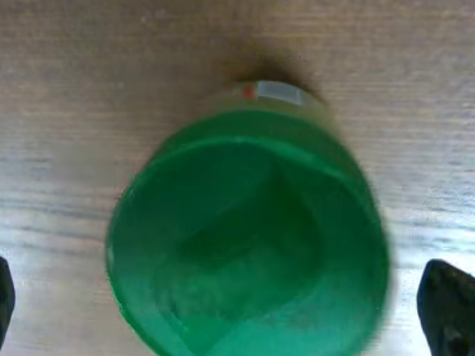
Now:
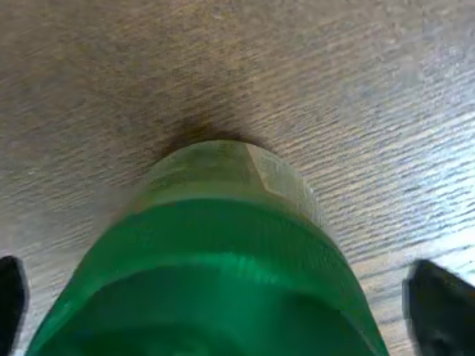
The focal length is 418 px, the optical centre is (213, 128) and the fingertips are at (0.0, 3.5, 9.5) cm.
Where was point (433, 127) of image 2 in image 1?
out of view
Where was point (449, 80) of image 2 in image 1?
out of view
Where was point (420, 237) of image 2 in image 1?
[441, 206]
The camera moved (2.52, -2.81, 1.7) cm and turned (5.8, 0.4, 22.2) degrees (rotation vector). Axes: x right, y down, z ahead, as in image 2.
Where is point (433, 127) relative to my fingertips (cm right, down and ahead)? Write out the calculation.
Match in image 1: out of view, so can't triangulate
Depth ≈ 14.1 cm
Right of the camera = (x - centre x) * depth / focal length = (433 - 213) * 14.1 / 418 = 7.4 cm
Down from the camera = (y - centre y) * depth / focal length = (127 - 128) * 14.1 / 418 = 0.0 cm
From the fingertips = (right, down, depth) - fingertips = (7.4, 0.0, 14.1) - (0.0, 3.5, 9.5) = (7.4, -3.5, 4.6) cm
Would the fingertips close on that exact spot? no
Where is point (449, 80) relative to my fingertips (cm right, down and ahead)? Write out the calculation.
Match in image 1: out of view, so can't triangulate
Depth ≈ 13.8 cm
Right of the camera = (x - centre x) * depth / focal length = (449 - 213) * 13.8 / 418 = 7.8 cm
Down from the camera = (y - centre y) * depth / focal length = (80 - 128) * 13.8 / 418 = -1.6 cm
From the fingertips = (right, down, depth) - fingertips = (7.8, -1.6, 13.8) - (0.0, 3.5, 9.5) = (7.8, -5.1, 4.3) cm
Would the fingertips close on that exact spot? no
